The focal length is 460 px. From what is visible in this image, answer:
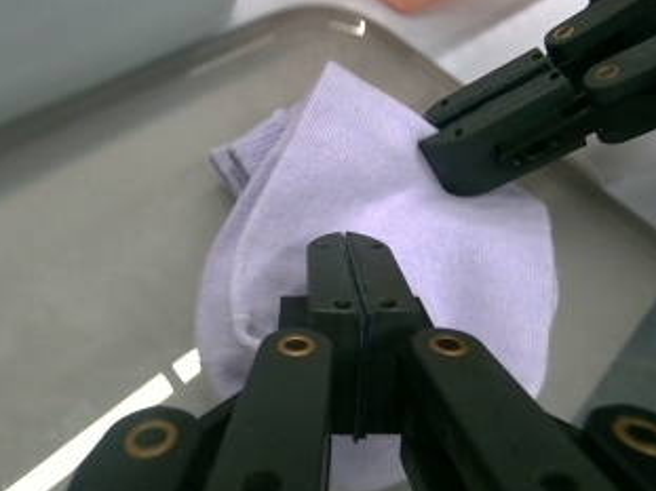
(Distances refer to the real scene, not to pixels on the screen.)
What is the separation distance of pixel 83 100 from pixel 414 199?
11.6 cm

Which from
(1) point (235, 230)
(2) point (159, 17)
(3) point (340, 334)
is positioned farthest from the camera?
(2) point (159, 17)

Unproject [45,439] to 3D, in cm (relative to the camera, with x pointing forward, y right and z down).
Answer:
(9.8, -6.4, 4.4)

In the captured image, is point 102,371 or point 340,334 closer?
point 340,334

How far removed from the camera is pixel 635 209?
17.5 cm

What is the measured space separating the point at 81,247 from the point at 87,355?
3.2 centimetres

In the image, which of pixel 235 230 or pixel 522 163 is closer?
pixel 235 230

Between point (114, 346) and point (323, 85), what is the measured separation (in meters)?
0.082

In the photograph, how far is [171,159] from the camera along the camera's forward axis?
14.5 cm

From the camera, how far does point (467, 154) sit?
118mm

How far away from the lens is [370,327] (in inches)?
2.44

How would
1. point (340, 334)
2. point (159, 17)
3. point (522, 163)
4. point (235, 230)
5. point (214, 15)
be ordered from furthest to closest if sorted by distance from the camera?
point (214, 15) > point (159, 17) > point (522, 163) > point (235, 230) > point (340, 334)

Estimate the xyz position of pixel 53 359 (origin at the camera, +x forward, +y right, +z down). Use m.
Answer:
(0.107, -0.067, 0.028)

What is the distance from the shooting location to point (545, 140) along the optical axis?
0.404 ft

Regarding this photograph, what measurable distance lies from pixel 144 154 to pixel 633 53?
0.136m

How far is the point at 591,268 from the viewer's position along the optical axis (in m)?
0.156

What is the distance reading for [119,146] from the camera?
143 mm

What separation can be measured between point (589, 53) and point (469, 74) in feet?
0.244

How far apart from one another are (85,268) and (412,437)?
0.099 meters

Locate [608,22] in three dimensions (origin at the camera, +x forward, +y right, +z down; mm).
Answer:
(126, 74, -59)

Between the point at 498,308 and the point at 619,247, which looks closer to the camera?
the point at 498,308

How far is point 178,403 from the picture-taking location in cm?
10.8

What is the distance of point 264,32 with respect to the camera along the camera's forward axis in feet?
0.607
